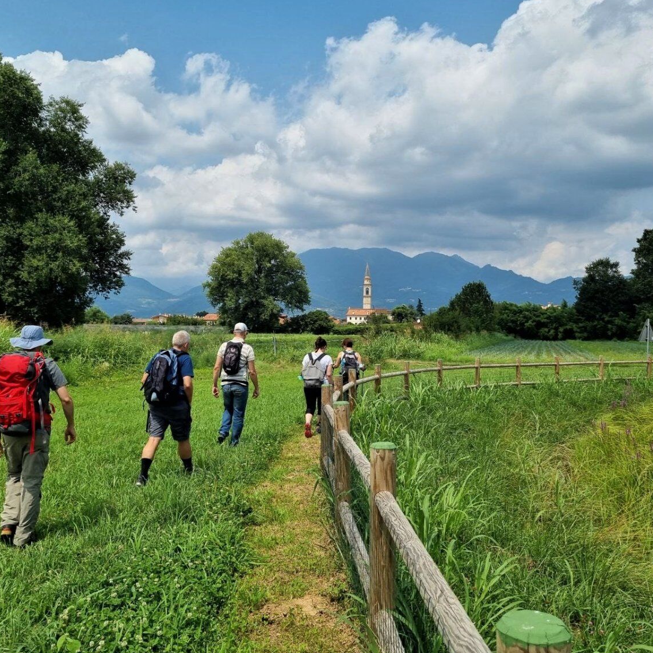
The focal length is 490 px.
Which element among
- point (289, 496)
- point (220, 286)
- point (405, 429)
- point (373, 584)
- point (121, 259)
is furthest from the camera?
point (220, 286)

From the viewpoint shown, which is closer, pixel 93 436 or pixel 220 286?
pixel 93 436

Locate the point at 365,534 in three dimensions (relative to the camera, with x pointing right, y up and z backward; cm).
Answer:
(30, -159, -377)

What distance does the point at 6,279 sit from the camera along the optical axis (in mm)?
25747

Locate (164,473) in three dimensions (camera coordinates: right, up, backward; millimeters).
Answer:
(-1911, -1730, -5804)

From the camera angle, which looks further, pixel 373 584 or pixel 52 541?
pixel 52 541

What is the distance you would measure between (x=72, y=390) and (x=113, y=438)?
24.4ft

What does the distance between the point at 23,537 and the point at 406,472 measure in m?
3.31

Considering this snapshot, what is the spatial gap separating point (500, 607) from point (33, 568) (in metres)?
3.29

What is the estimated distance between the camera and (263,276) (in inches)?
2728

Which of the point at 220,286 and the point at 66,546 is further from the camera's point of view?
the point at 220,286

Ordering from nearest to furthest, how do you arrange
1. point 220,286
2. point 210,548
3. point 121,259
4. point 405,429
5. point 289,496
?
point 210,548, point 289,496, point 405,429, point 121,259, point 220,286

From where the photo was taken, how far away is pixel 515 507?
534cm

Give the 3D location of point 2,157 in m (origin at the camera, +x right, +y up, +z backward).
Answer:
(-16.39, 8.51, -24.75)

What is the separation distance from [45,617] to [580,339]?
59.9 meters

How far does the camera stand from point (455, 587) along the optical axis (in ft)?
10.3

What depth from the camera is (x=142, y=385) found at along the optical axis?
225 inches

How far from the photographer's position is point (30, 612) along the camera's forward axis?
3092 millimetres

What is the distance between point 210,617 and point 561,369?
19.5 m

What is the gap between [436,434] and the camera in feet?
25.4

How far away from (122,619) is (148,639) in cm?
21

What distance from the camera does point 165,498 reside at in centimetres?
477

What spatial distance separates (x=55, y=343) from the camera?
17.7m
